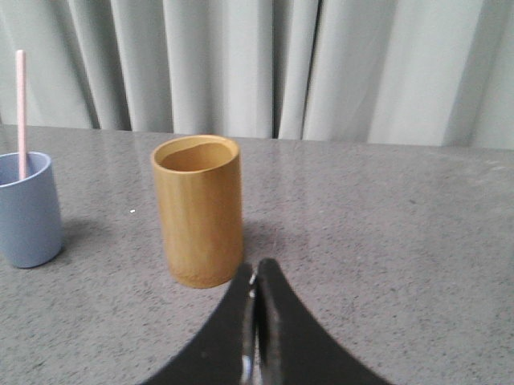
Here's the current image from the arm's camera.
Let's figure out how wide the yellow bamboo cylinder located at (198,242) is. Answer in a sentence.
The estimated width of the yellow bamboo cylinder located at (198,242) is 74 millimeters.
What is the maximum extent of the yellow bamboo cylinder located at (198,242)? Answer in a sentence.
At its longest, the yellow bamboo cylinder located at (198,242) measures roughly 148 millimeters.
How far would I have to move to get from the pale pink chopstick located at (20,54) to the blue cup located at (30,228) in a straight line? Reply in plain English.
Straight-line distance, the pale pink chopstick located at (20,54) to the blue cup located at (30,228): 179 millimeters.
